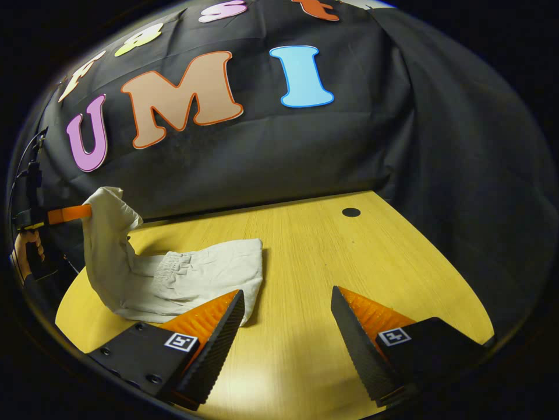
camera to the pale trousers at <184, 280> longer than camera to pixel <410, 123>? No
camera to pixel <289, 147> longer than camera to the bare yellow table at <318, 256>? Yes
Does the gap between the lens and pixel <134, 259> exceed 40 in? No
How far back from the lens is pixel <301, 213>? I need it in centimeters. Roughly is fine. 58 cm from the camera.
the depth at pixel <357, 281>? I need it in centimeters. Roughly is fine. Its depth is about 30 cm.
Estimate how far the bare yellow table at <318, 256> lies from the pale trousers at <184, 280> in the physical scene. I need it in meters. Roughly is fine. 0.30 m or so.
